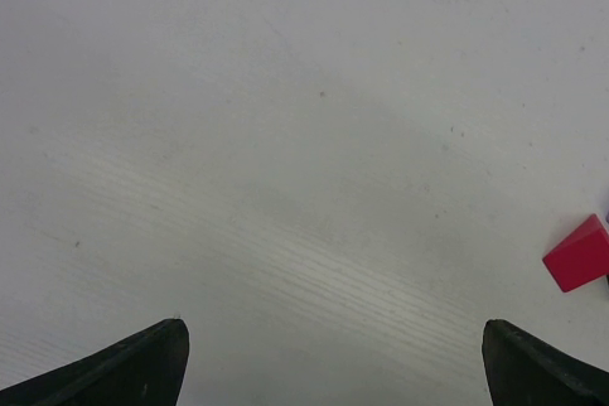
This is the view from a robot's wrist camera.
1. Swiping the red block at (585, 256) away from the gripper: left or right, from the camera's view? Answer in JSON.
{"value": "right"}
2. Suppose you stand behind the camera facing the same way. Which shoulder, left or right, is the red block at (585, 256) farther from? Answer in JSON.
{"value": "left"}
